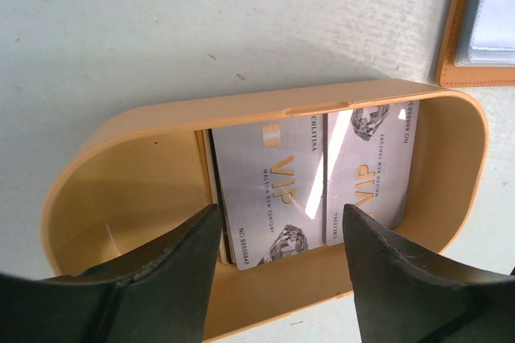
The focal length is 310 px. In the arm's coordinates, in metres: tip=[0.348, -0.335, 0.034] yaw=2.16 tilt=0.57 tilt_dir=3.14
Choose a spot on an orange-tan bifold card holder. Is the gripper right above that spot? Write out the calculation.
Orange-tan bifold card holder: at (453, 76)
Going straight down, the gripper lands at: (275, 201)
Offset right in the image ≈ 0.112 m
Offset up in the image ≈ 0.055 m
Image right, in the arm's axes = (cos(yaw), sin(yaw)) = (cos(2.16), sin(2.16)) = (-0.556, 0.831)
Image up, in the arm's axes = (-sin(yaw), cos(yaw)) = (-0.831, -0.556)
Move = offset right · image right + offset up · image up = 0.112 · (-0.556, 0.831) + 0.055 · (-0.831, -0.556) = (-0.108, 0.062) m
New position = tip + move = (0.348, -0.335) + (-0.108, 0.062) = (0.240, -0.273) m
Distance to move = √((-0.108)² + 0.062²) = 0.125 m
Lined up (within 0.02 m)? 0.125 ≥ 0.02, so no
